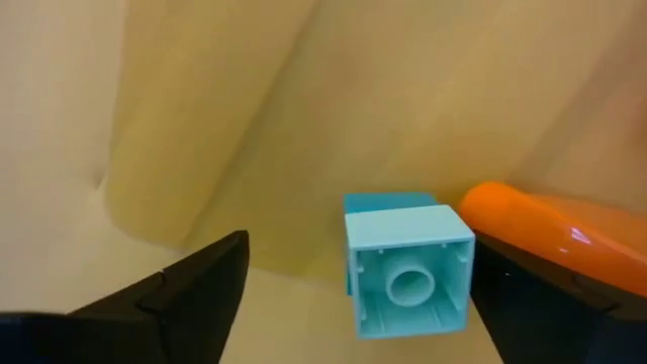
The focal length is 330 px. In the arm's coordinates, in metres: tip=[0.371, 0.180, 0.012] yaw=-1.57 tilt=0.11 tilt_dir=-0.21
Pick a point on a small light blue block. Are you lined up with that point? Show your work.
Small light blue block: pixel (405, 262)
Spot straight below the gripper: (356, 242)
Error right in the picture ~ 0.012 m
Error up in the picture ~ 0.002 m
Picture right, in the arm's axes = (cos(yaw), sin(yaw)) = (cos(-1.57), sin(-1.57)) = (0.001, -1.000)
Picture up, in the arm's axes = (-sin(yaw), cos(yaw)) = (1.000, 0.001)
Move = error right * picture right + error up * picture up = 0.012 * (0.001, -1.000) + 0.002 * (1.000, 0.001) = (0.002, -0.012) m
Goal = tip + move = (0.371, 0.180) + (0.002, -0.012) = (0.373, 0.168) m
Distance to move = sqrt(0.002**2 + (-0.012)**2) = 0.012 m
Lined up (within 0.02 m)? 0.012 < 0.02, so yes
